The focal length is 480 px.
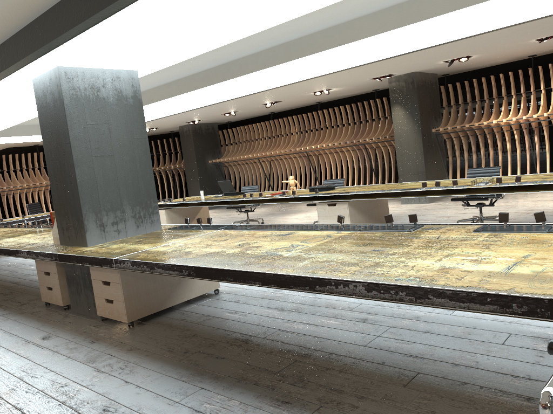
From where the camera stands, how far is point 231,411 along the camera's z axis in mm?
2709

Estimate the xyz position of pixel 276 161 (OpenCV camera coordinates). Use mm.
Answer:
(8, -1120, 14543)

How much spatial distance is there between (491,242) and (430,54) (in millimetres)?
6172

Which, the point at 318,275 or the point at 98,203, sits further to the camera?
the point at 98,203

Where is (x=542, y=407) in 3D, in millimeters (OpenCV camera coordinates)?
(703, 553, 1266)

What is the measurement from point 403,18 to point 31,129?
8597mm

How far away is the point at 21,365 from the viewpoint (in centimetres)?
384

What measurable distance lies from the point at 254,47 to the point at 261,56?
28cm

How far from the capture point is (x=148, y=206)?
5.31m

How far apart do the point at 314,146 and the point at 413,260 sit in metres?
10.2

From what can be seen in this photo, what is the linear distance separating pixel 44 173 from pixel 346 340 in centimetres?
1424

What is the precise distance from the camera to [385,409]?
2.52 m

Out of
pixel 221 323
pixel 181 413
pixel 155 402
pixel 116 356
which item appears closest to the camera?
pixel 181 413

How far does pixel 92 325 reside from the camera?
4.66 metres

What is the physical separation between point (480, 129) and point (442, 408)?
27.9 ft

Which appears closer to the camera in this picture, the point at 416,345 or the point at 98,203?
the point at 416,345

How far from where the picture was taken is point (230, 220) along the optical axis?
11.7m

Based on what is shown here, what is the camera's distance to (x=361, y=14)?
5.08 m

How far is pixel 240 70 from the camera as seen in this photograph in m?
6.46

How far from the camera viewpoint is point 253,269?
2.85m

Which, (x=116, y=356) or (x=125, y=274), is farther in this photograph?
(x=125, y=274)

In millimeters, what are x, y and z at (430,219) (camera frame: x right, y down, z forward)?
(2622, 356, 8143)

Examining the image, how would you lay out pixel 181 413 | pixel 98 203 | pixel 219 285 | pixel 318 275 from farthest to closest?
1. pixel 219 285
2. pixel 98 203
3. pixel 181 413
4. pixel 318 275
